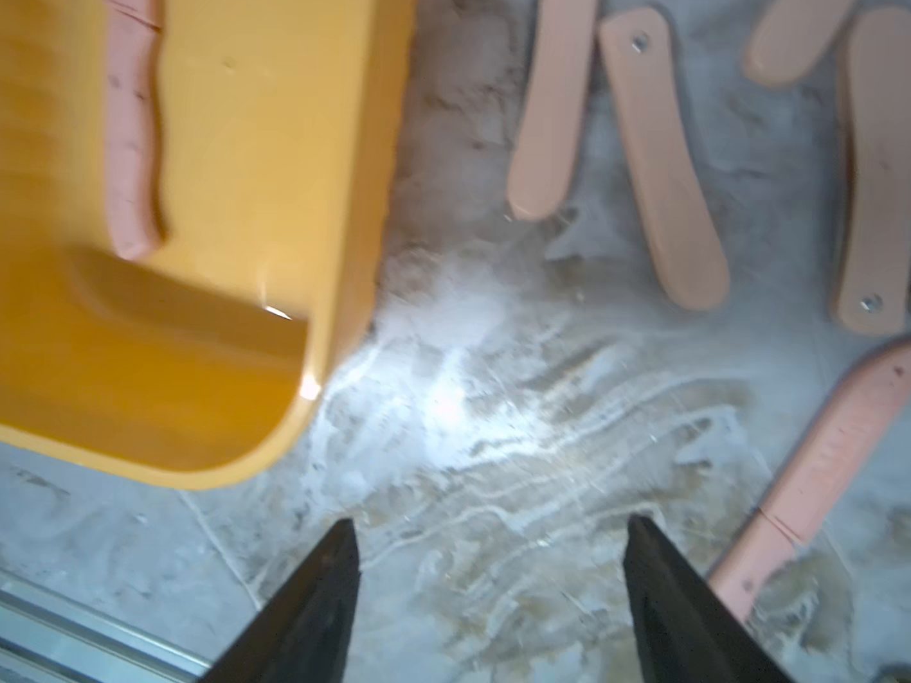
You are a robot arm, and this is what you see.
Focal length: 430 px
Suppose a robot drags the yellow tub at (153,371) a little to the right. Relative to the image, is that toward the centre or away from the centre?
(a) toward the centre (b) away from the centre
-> (a) toward the centre
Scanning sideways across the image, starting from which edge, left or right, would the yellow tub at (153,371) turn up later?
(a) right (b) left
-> (a) right
